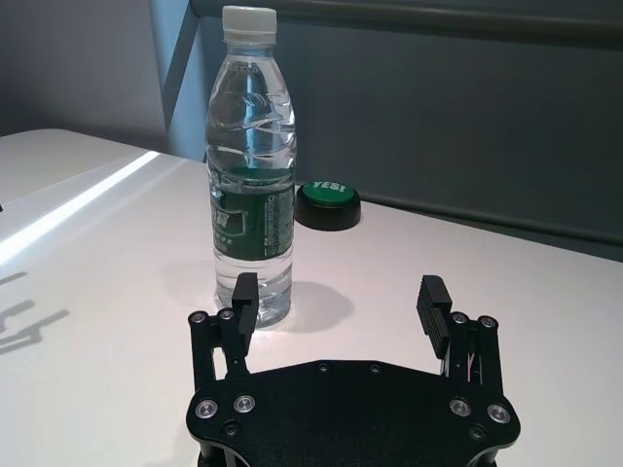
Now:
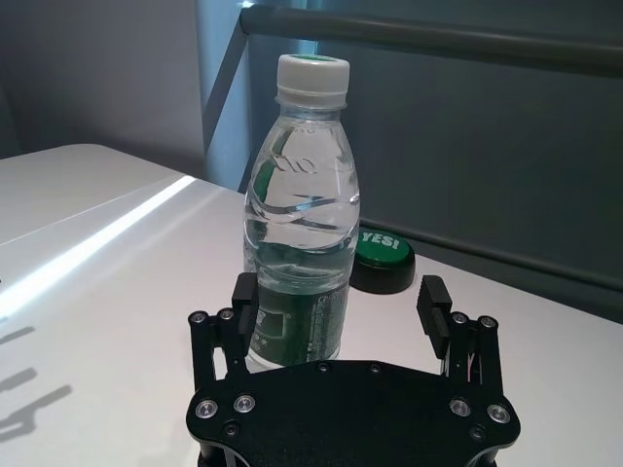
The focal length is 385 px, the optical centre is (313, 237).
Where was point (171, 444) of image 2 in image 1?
[160, 340]
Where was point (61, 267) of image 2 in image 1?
[42, 227]
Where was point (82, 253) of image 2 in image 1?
[59, 216]
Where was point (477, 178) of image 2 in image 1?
[422, 146]
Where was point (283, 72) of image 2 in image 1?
[227, 17]
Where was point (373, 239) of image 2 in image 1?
[322, 186]
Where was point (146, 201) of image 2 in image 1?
[114, 174]
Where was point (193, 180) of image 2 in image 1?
[157, 154]
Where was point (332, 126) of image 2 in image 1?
[267, 61]
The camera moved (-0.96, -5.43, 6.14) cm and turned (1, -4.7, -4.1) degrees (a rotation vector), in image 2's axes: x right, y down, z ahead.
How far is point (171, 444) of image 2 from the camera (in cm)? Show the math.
Same point in image 1: (160, 340)
Lens distortion: small
Without the rotation = (160, 340) rotated by (-1, 4.7, 4.1) degrees = (188, 334)
Parallax in y = 334 − 444 = -110 px
Pixels from centre = 334 − 237 = 97 px
Depth = (focal length × move down − pixels from centre × move ahead) ÷ parallax = (385 × (-5.43) − 97 × 6.14) ÷ (-110) = (-2090.55 − 595.58) ÷ (-110) = -2686.13 ÷ (-110) = 24.4 cm
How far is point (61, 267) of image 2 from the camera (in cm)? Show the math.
Same point in image 1: (42, 227)
Lens distortion: small
Without the rotation = (42, 227) rotated by (-1, 4.7, 4.1) degrees = (88, 217)
Parallax in y = 217 − 267 = -50 px
Pixels from centre = 217 − 237 = -20 px
Depth = (focal length × move down − pixels from centre × move ahead) ÷ parallax = (385 × (-5.43) − (-20) × 6.14) ÷ (-50) = (-2090.55 − (-122.8)) ÷ (-50) = -1967.75 ÷ (-50) = 39.4 cm
